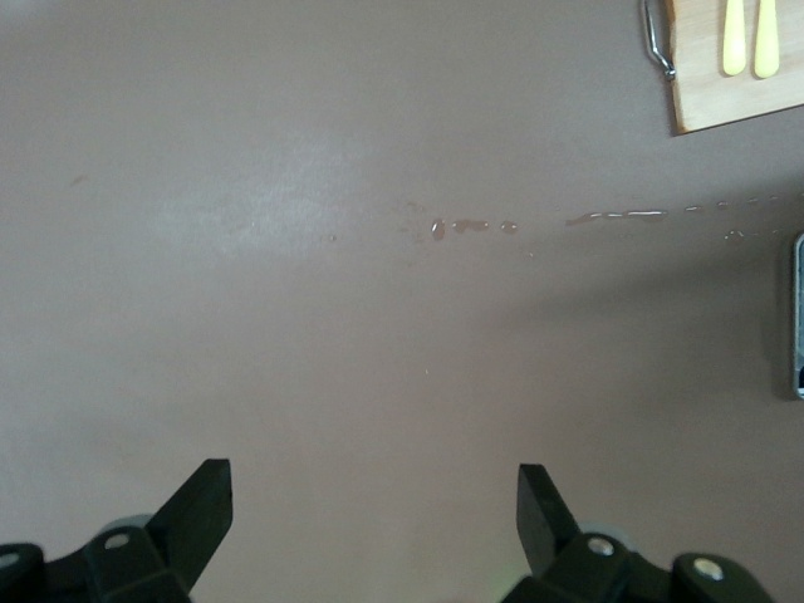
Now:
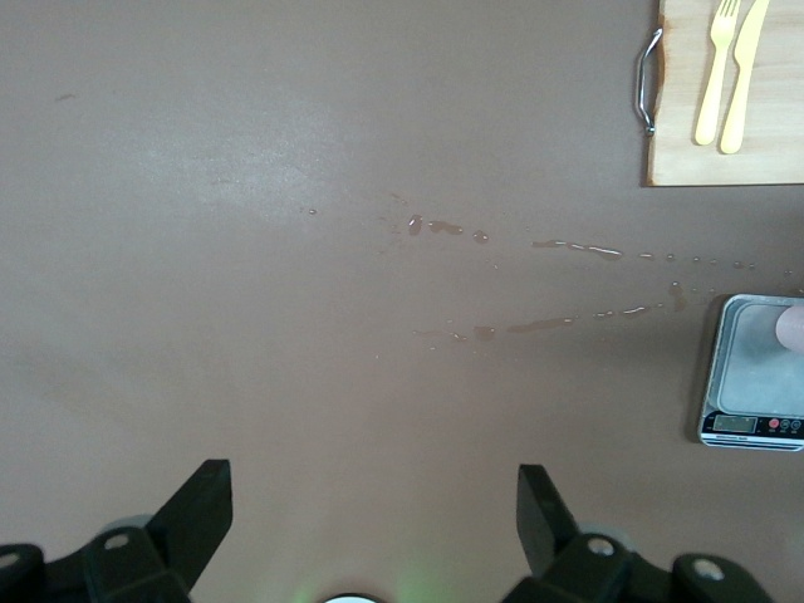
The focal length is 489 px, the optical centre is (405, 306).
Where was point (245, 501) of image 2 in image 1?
[324, 540]
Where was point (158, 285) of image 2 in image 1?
[199, 342]
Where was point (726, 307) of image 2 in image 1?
[798, 245]
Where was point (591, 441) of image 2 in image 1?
[672, 418]
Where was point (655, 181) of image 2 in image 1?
[687, 127]
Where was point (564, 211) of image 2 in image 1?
[593, 181]
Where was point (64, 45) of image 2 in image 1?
[69, 131]
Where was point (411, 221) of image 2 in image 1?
[433, 226]
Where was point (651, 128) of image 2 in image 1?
[671, 71]
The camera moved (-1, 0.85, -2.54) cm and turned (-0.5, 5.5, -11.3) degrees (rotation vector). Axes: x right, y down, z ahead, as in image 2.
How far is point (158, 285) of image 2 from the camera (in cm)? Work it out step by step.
Same point in image 1: (199, 342)
Lens distortion: small
With the camera's turn undone = (199, 342) rotated by (0.5, -5.5, 11.3) degrees = (139, 292)
Parallax in x = 139 - 158 = -19 px
Pixels from centre = 139 - 405 = -266 px
Depth = (focal length * move right - pixels from centre * move ahead) / parallax = (489 * (-1) - (-266) * (-2.54)) / (-19) = (-489 - 675.64) / (-19) = -1164.64 / (-19) = 61.3 cm
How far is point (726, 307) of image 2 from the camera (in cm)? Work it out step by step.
Same point in image 1: (798, 245)
Lens distortion: small
With the camera's turn undone = (798, 245) rotated by (0.5, -5.5, 11.3) degrees = (731, 314)
Parallax in y = 314 - 307 = 7 px, too small to triangulate
Estimated depth: about 59.5 cm
